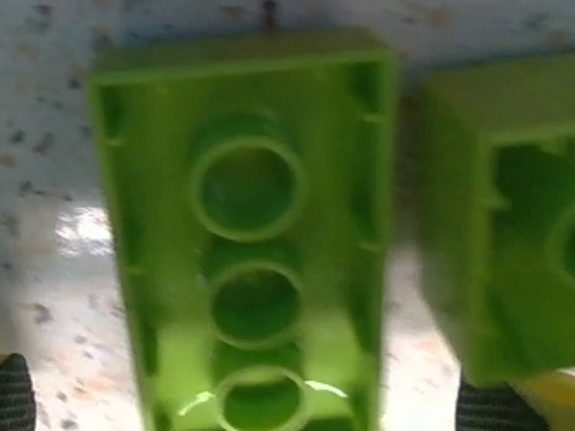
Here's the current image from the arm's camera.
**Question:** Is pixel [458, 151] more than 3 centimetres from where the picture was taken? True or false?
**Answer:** true

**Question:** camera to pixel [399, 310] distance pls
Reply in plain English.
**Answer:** The picture puts pixel [399, 310] at a depth of 10.3 centimetres.

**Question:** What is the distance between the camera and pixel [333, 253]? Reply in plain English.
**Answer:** Relative to the camera, pixel [333, 253] sits at a depth of 8.7 centimetres.

